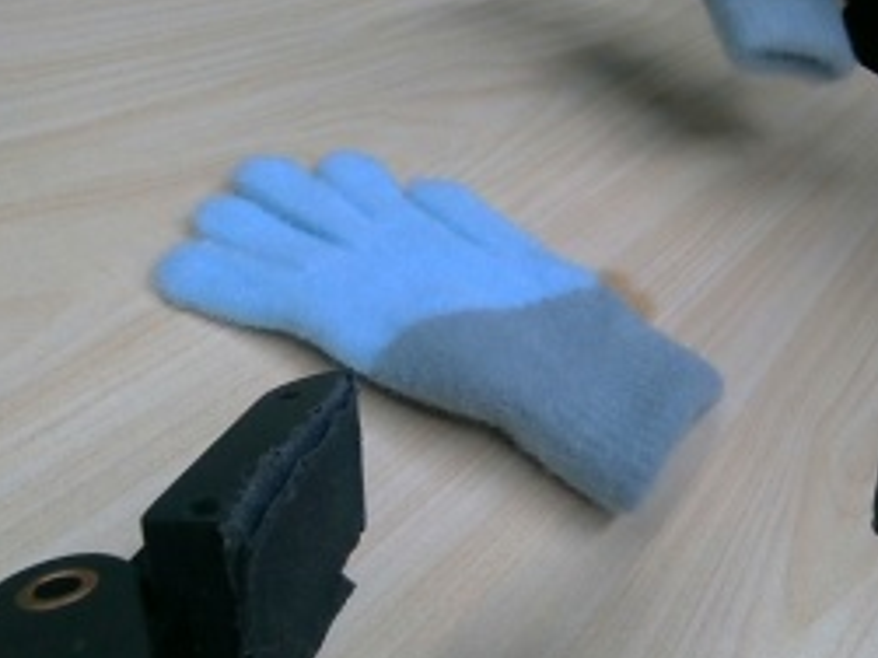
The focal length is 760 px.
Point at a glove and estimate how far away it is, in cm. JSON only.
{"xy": [362, 264], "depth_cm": 18.4}
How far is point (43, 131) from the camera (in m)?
0.19
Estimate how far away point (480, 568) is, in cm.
15.0
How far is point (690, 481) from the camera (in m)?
0.18
